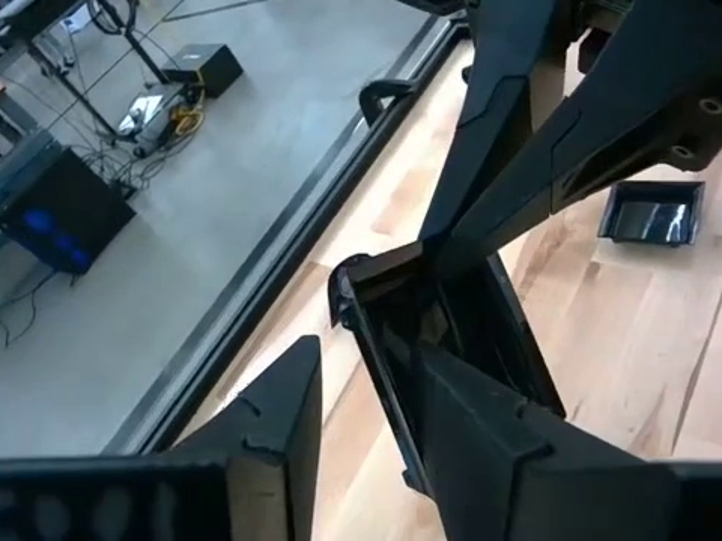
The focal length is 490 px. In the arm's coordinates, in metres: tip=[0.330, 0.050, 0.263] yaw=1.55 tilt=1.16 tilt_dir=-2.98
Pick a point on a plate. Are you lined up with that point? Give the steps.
Plate: pixel (471, 320)
Where the gripper would land, going straight down: (371, 362)
Offset right in the picture ≈ 0.024 m
Offset up in the picture ≈ 0.019 m
Picture right, in the arm's axes = (cos(yaw), sin(yaw)) = (cos(1.55), sin(1.55)) = (0.021, 1.000)
Picture up, in the arm's axes = (-sin(yaw), cos(yaw)) = (-1.000, 0.021)
Move = offset right × picture right + offset up × picture up = 0.024 × (0.021, 1.000) + 0.019 × (-1.000, 0.021) = (-0.018, 0.024) m
Target = tip + move = (0.330, 0.050) + (-0.018, 0.024) = (0.312, 0.074) m
Length of the move = √((-0.018)² + 0.024²) = 0.030 m
Lined up (within 0.02 m)? 0.030 ≥ 0.02, so no
